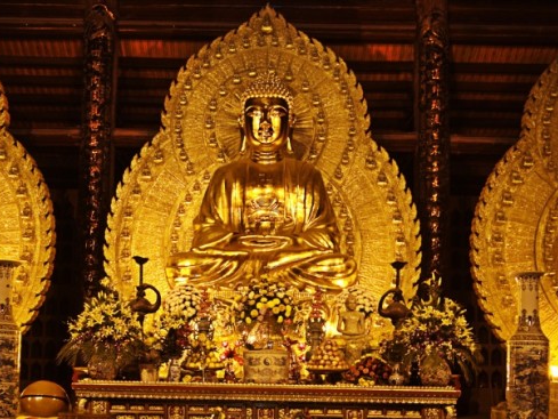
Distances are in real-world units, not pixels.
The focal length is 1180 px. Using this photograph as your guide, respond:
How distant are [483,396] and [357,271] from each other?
251cm

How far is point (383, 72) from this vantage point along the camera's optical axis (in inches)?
430

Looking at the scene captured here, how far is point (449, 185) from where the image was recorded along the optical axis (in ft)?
30.1

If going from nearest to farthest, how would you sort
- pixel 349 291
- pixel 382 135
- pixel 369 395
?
1. pixel 369 395
2. pixel 349 291
3. pixel 382 135

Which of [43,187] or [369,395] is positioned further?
[43,187]

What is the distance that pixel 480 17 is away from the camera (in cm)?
1032

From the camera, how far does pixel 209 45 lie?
356 inches

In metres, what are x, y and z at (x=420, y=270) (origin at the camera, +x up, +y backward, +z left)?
(-0.46, -8.92, -1.07)

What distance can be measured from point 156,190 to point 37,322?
2457 millimetres

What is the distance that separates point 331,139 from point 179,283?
1690mm

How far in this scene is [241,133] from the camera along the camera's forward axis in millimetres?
9191

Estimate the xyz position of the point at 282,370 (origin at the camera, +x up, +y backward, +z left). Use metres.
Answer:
(-0.97, -7.11, -0.02)

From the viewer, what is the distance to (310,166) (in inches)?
357

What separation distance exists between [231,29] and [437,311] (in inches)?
166

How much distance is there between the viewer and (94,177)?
352 inches

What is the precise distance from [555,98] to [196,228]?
293cm

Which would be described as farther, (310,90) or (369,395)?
(310,90)

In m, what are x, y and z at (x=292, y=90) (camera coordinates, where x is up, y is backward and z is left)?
(0.92, -9.11, -0.11)

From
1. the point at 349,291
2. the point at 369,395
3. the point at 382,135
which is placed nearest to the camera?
the point at 369,395

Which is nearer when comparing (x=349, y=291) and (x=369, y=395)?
(x=369, y=395)

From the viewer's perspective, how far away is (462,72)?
10925 millimetres

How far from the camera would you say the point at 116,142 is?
10.1 meters

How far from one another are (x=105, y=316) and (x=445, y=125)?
3.39 meters
